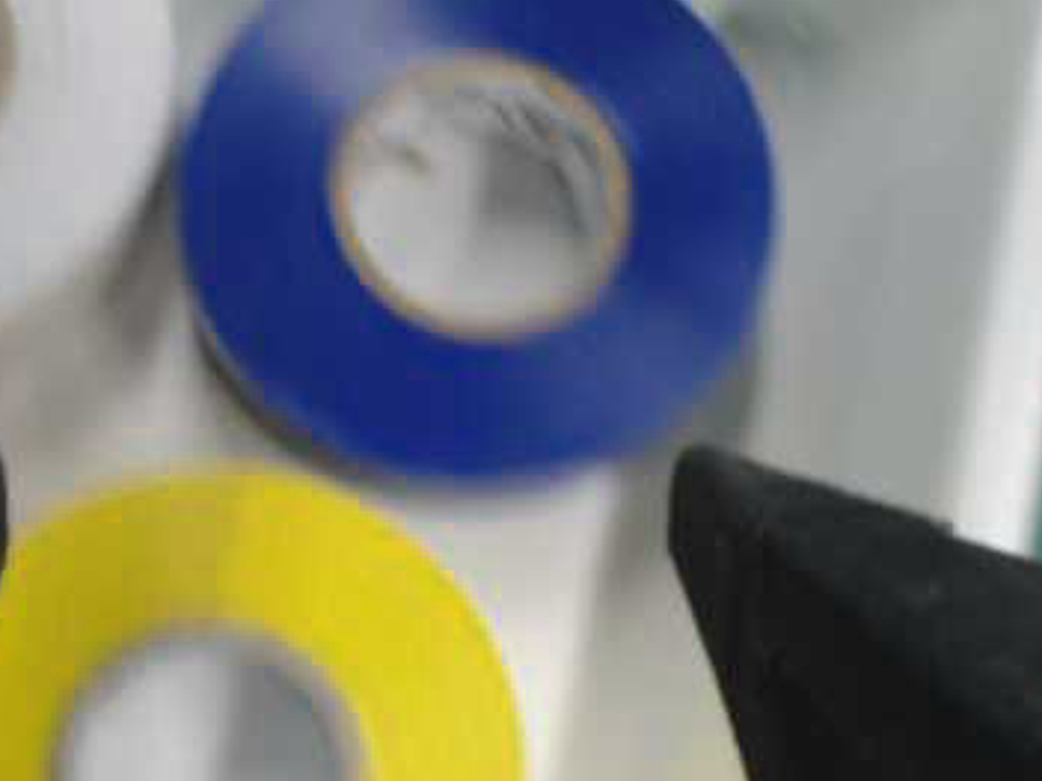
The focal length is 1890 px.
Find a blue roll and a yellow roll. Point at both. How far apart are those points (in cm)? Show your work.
Blue roll: pixel (408, 396), depth: about 22.6 cm
Yellow roll: pixel (268, 553), depth: about 22.2 cm
Gap across the image: about 2.5 cm
Depth gap = 22.6 - 22.2 = 0.4 cm
Straight-line distance = sqrt(gap across the image^2 + depth gap^2) = sqrt(2.5^2 + 0.4^2) = 2.5 cm
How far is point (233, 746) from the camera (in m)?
0.233
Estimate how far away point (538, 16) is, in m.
0.237
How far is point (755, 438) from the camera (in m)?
0.247
